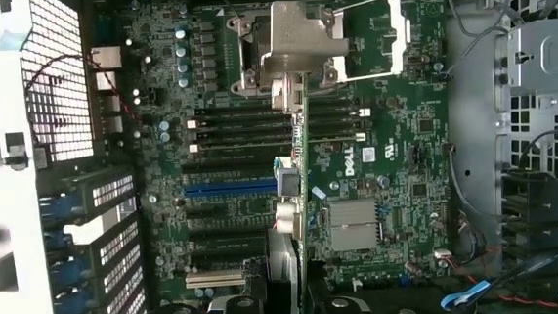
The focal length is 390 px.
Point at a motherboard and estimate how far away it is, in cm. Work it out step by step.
Location: (188, 17)
Opposite edges: (127, 133), (447, 114)
Size in the image = √((447 − 127)² + (133 − 114)²) = 321 px
Physical size ≈ 29.0 cm
Depth = focal length × physical size ÷ size in the image = 390 × 29.0 ÷ 321 = 35.2 cm
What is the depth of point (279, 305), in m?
0.130
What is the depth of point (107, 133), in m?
0.330
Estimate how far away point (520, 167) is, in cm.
34.2
